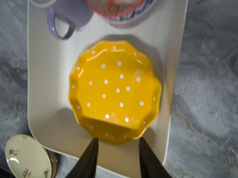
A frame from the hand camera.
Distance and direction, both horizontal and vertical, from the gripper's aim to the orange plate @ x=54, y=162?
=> 16.7 cm left, 20.2 cm down
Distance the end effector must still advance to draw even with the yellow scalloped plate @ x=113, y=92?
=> approx. 12.5 cm
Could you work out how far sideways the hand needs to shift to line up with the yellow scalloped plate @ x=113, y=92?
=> 0.8 cm left
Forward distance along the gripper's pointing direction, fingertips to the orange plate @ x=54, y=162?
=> approx. 9.3 cm
